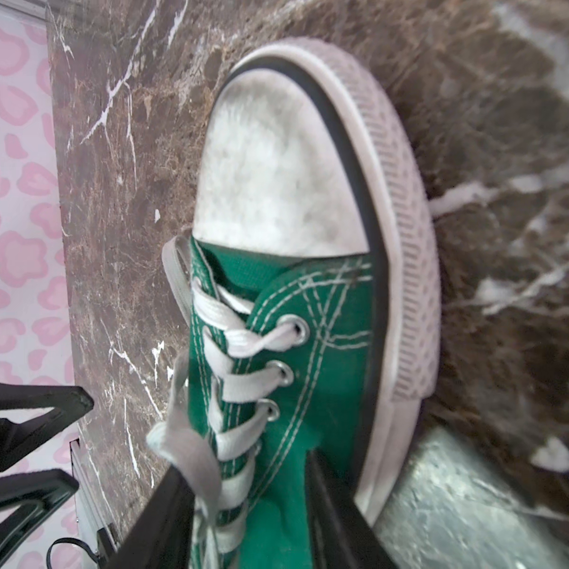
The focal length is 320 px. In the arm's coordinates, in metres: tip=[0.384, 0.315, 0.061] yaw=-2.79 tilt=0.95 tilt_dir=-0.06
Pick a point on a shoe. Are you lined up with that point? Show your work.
Shoe: at (308, 297)
Where the gripper would land if lowered vertically: (292, 441)
Error right in the image ≈ 0.012 m
Error up in the image ≈ 0.048 m
Image right, in the arm's axes = (cos(yaw), sin(yaw)) = (cos(-2.79), sin(-2.79)) = (-0.939, -0.344)
Image up, in the arm's axes = (-sin(yaw), cos(yaw)) = (0.344, -0.939)
Move = error right × image right + error up × image up = 0.012 × (-0.939, -0.344) + 0.048 × (0.344, -0.939) = (0.005, -0.049) m
Goal = tip + move = (0.384, 0.315) + (0.005, -0.049) = (0.389, 0.266) m
Distance to move = √(0.005² + (-0.049)²) = 0.049 m
Lined up (within 0.02 m)? 0.049 ≥ 0.02, so no
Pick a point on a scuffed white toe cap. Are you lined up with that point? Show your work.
Scuffed white toe cap: at (277, 204)
Where the gripper would land if lowered vertically: (292, 441)
Error right in the image ≈ 0.004 m
Error up in the image ≈ 0.071 m
Image right, in the arm's axes = (cos(yaw), sin(yaw)) = (cos(-2.79), sin(-2.79)) = (-0.939, -0.344)
Image up, in the arm's axes = (-sin(yaw), cos(yaw)) = (0.344, -0.939)
Move = error right × image right + error up × image up = 0.004 × (-0.939, -0.344) + 0.071 × (0.344, -0.939) = (0.021, -0.068) m
Goal = tip + move = (0.384, 0.315) + (0.021, -0.068) = (0.405, 0.247) m
Distance to move = √(0.021² + (-0.068)²) = 0.071 m
Lined up (within 0.02 m)? 0.071 ≥ 0.02, so no
